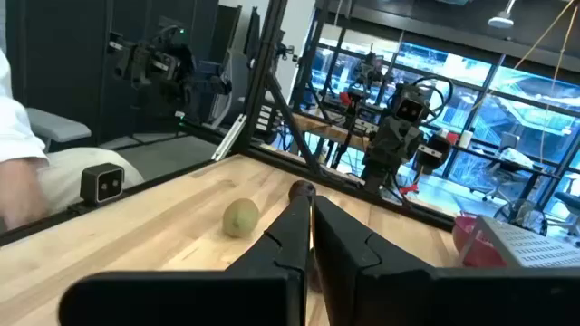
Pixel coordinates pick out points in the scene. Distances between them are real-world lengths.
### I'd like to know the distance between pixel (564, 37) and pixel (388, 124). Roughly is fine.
356 cm.

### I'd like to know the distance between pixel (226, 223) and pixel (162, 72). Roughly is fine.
53 cm.

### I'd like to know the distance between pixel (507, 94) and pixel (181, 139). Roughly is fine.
352 cm.

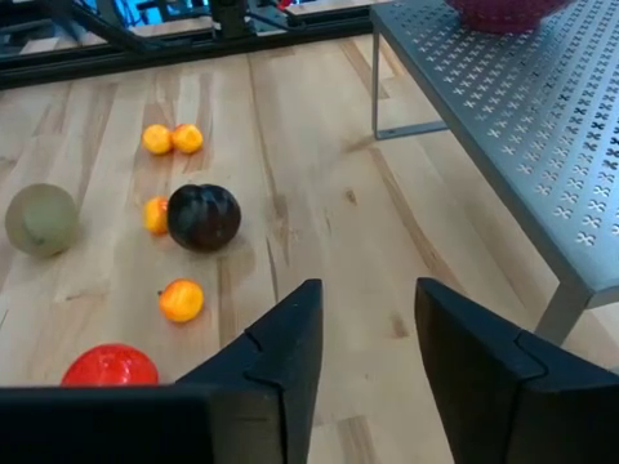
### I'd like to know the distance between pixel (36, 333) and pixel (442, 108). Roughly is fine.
34 cm.

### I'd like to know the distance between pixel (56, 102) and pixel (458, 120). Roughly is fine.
59 cm.

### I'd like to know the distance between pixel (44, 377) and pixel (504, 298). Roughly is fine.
34 cm.

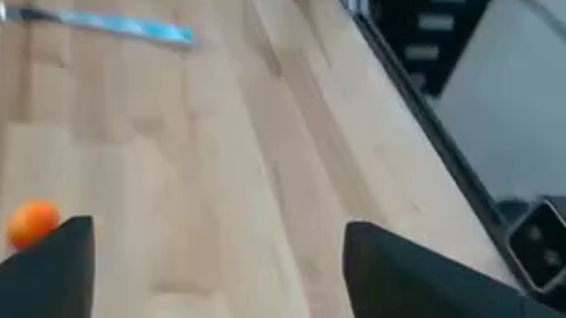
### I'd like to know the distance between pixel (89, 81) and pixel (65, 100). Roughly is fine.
3 cm.

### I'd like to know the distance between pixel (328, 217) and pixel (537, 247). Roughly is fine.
12 cm.

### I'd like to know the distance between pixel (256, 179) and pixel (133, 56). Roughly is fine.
16 cm.

